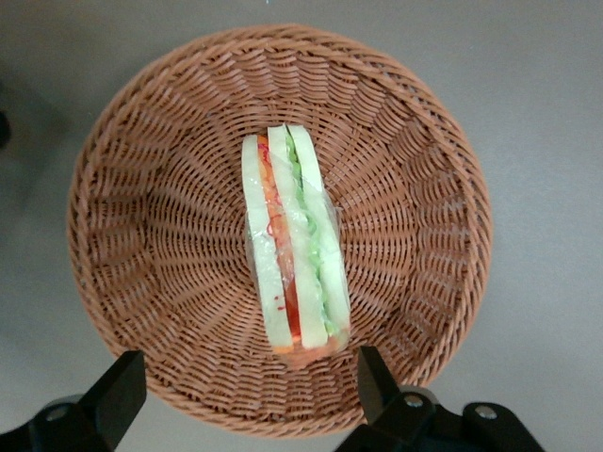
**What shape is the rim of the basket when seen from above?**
Roughly round

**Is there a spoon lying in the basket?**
No, there isn't.

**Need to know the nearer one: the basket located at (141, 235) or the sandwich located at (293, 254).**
The sandwich.

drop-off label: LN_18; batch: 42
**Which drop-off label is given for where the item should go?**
LN_18

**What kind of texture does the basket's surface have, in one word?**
Woven

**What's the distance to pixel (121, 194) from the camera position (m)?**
0.27 m.

